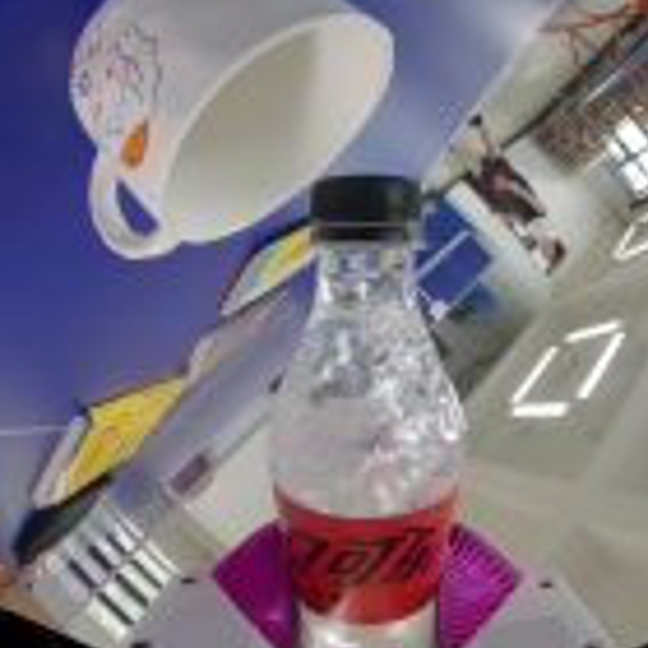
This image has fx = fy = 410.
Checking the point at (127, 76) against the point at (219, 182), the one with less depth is the point at (127, 76).
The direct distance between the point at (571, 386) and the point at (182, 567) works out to 6.61m.
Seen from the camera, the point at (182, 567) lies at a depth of 4.94m.
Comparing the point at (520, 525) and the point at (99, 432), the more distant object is the point at (520, 525).
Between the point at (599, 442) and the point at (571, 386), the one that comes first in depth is the point at (599, 442).
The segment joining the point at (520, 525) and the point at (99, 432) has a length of 4.42m.
